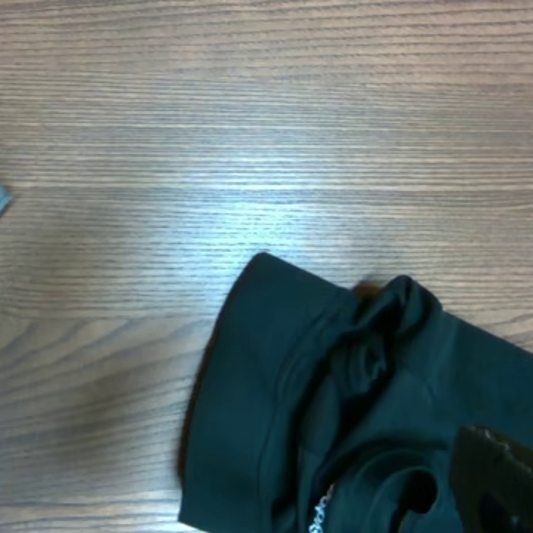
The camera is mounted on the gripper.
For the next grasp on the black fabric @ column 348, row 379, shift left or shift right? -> right
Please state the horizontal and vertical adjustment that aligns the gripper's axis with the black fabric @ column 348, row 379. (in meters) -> 0.082 meters to the right / 0.139 meters down
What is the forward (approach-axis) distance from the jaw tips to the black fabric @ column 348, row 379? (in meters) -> around 0.188 meters
